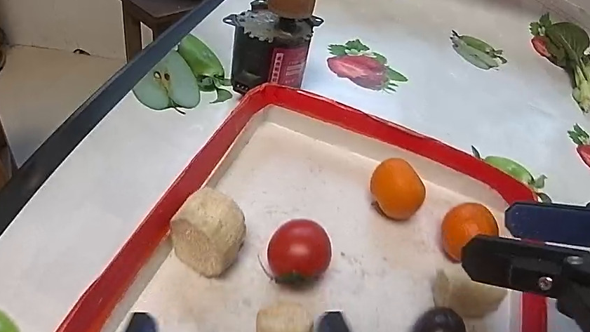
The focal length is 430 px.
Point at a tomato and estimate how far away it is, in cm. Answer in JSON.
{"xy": [298, 254], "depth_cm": 19.7}
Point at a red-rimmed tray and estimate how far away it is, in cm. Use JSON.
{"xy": [306, 114], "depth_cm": 28.4}
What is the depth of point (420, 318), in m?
0.189
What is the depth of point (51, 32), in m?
1.743
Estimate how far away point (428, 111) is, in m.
0.333
